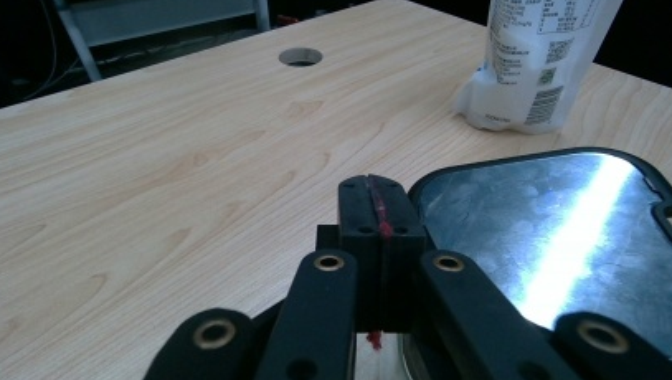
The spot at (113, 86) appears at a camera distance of 345 millimetres.
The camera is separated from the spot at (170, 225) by 227 millimetres.
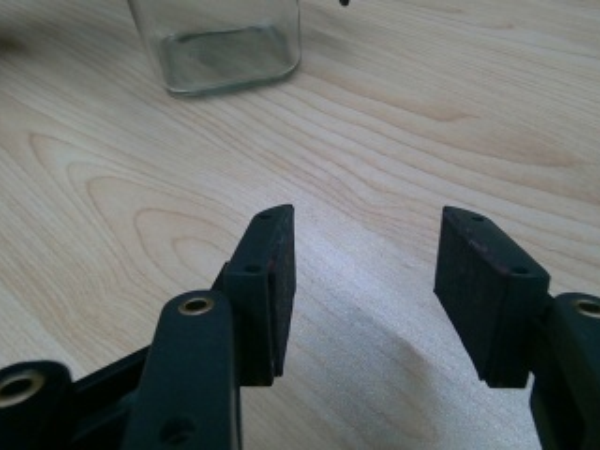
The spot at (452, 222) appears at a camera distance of 91 millimetres.
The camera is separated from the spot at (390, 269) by 135 millimetres.
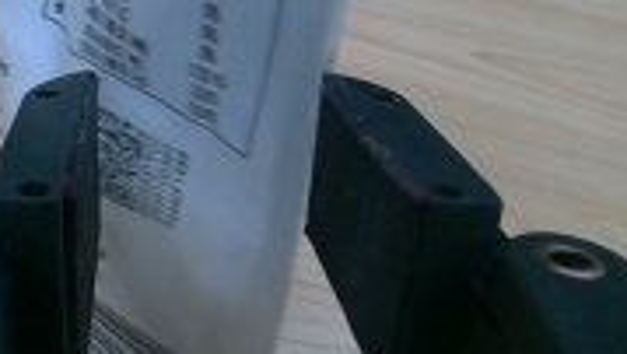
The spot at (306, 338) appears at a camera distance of 181 millimetres.
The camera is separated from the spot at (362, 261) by 90 millimetres.
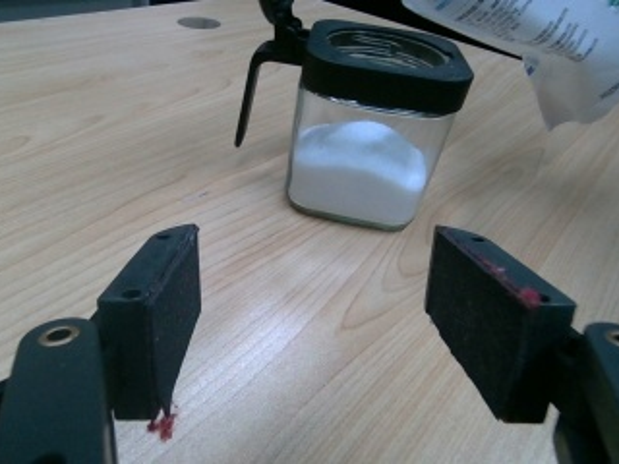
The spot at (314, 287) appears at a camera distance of 187 millimetres.
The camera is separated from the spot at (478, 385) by 82 millimetres.
